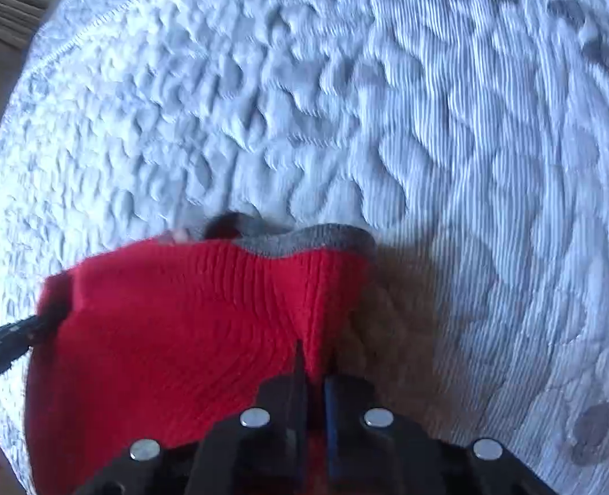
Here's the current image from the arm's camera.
Q1. Give me the range from the camera to the spot at pixel [169, 340]. Report lengths in centimeters.
A1. ~14.0 cm

Q2. Camera-to-spot at pixel [541, 187] range in centimeters?
A2. ~11.2 cm

Q3. i need the depth for the spot at pixel [200, 79]
Report lengths in centimeters.
A3. ~20.6 cm

Q4. Estimate the distance from the camera to the spot at pixel [196, 278]. Report lengths in centimeters.
A4. ~14.4 cm

Q5. Estimate how far from the lens the spot at pixel [602, 264] is. Report lengths in centimeters.
A5. ~9.4 cm

Q6. I'd like the distance from the camera to the spot at pixel [608, 364]. Report lengths in centimeters.
A6. ~8.5 cm

Q7. How distant is the spot at pixel [608, 364] from the spot at pixel [169, 340] in centimeters?
A7. ~17.6 cm

